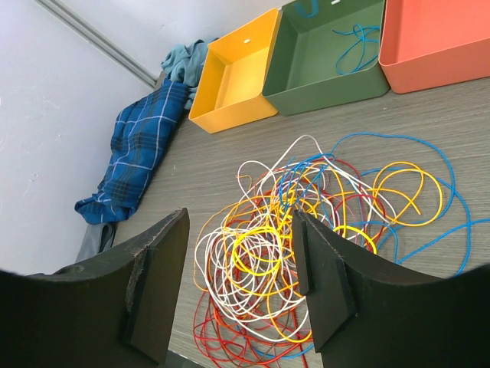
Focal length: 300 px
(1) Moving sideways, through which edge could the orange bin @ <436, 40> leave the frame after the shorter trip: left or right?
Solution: right
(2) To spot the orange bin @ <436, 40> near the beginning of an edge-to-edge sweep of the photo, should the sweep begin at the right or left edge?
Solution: right
